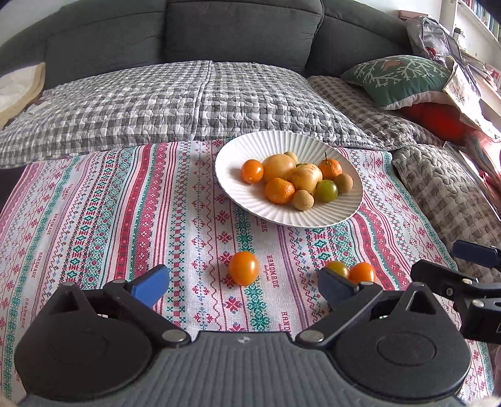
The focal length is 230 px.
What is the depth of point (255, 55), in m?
0.716
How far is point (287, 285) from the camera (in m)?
0.246
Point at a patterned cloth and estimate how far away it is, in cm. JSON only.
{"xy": [93, 219], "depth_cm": 28.0}
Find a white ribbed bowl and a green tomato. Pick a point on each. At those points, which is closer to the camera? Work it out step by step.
White ribbed bowl: at (258, 146), depth ≈ 37.3 cm
Green tomato: at (326, 193), depth ≈ 29.8 cm
Compare the depths: 29.8 < 37.3
Closer to the camera: green tomato
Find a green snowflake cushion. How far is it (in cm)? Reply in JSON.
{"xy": [399, 81], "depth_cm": 43.1}
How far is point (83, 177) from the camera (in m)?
0.337
